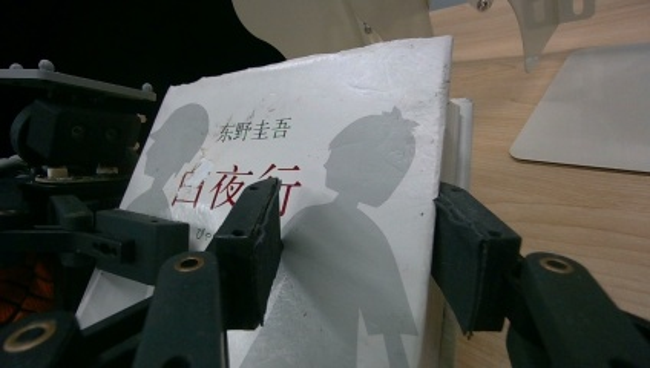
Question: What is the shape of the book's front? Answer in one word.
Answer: Rectangular

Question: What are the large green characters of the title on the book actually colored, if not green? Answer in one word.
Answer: Red

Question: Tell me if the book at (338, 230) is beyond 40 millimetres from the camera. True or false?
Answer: True.

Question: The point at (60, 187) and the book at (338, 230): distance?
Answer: 149 millimetres.

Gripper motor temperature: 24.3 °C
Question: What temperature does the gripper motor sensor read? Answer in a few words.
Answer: 24.3 °C

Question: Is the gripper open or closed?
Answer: The gripper is open, with its two fingers apart.

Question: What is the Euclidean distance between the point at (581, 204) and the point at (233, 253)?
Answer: 177 millimetres.

